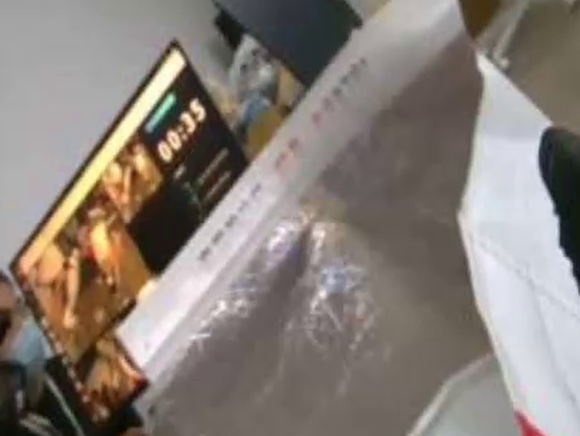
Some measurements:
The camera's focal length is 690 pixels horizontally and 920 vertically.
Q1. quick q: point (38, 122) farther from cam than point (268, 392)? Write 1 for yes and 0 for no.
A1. 1

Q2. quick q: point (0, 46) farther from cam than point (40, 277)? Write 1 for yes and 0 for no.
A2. 1

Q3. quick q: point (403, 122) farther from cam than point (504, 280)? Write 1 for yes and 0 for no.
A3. 1

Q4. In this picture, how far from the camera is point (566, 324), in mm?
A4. Around 218 mm.

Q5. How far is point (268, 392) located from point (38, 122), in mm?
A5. That's roughly 3457 mm.

